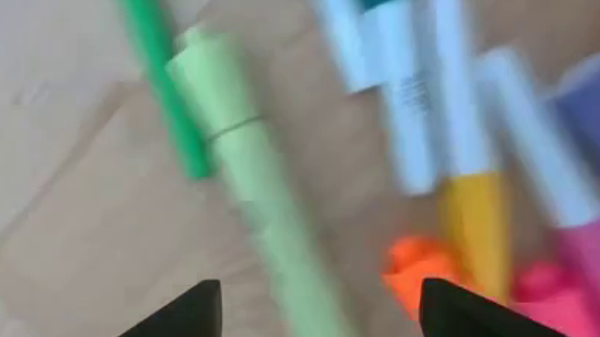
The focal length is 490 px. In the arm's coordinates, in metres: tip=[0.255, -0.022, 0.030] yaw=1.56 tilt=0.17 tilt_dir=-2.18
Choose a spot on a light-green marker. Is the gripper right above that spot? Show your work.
Light-green marker: at (276, 258)
Spot straight below the gripper: (324, 241)
Error right in the image ≈ -0.014 m
Error up in the image ≈ -0.005 m
Image right, in the arm's axes = (cos(yaw), sin(yaw)) = (cos(1.56), sin(1.56)) = (0.011, 1.000)
Image up, in the arm's axes = (-sin(yaw), cos(yaw)) = (-1.000, 0.011)
Move = error right · image right + error up · image up = -0.014 · (0.011, 1.000) + (-0.005) · (-1.000, 0.011) = (0.005, -0.014) m
New position = tip + move = (0.255, -0.022) + (0.005, -0.014) = (0.260, -0.036) m
Length of the move = √(0.005² + (-0.014)²) = 0.015 m
Lined up (within 0.02 m)? 0.015 < 0.02, so yes
